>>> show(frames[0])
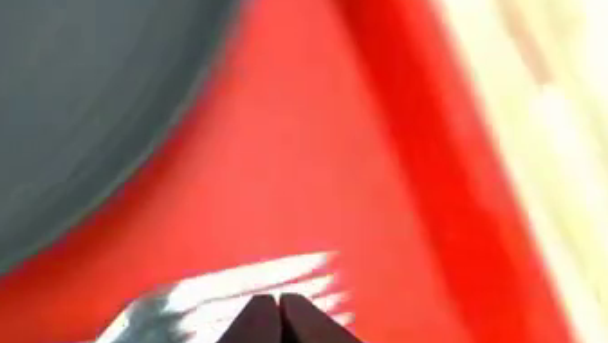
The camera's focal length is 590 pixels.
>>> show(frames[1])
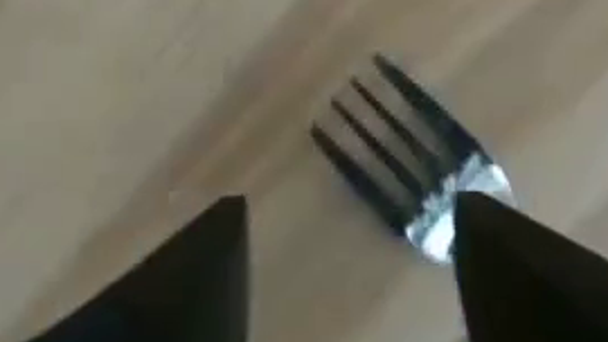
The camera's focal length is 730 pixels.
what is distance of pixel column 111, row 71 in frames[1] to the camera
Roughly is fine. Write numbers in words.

One hundred sixty-four millimetres

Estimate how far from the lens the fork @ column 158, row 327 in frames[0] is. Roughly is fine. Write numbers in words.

One hundred fifty-one millimetres

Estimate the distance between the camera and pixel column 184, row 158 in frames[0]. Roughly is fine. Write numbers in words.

One hundred sixty-five millimetres

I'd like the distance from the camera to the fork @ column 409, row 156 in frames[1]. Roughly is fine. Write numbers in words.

One hundred eighty-two millimetres

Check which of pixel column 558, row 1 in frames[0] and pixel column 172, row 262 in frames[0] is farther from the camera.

Pixel column 558, row 1 in frames[0]

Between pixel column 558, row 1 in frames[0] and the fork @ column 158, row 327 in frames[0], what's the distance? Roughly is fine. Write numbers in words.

One hundred fifty-seven millimetres

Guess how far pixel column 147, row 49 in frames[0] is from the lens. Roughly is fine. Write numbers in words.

One hundred sixty-seven millimetres

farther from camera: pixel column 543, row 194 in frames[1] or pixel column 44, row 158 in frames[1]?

Pixel column 543, row 194 in frames[1]

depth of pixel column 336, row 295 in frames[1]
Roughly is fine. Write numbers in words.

One hundred ninety-two millimetres

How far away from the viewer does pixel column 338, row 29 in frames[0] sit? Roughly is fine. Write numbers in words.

One hundred eighty-three millimetres

